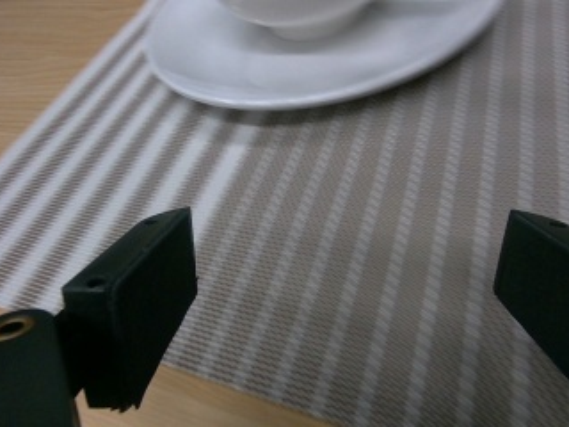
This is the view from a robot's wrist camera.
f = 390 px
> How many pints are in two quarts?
Four pints
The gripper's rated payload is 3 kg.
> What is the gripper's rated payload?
The gripper's rated payload is 3 kg.
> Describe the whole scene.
A grey-brown and white striped placemat lies on a light wooden surface. A white plate with a white cup or bowl on it sits at the top, cut off by the frame. Two dark gripper jaws reach in from the left and right sides.
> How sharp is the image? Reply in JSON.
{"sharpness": "somewhat soft"}
> What depth would a depth sensor at the camera report for the placemat at column 358, row 267? Use m.
0.129 m
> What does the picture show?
A dark gripper is open above a striped placemat, with a white plate and the base of a white dish at the top.
> How far do you reckon the plate at column 304, row 61 is from the placemat at column 358, row 267? Use m.
0.122 m
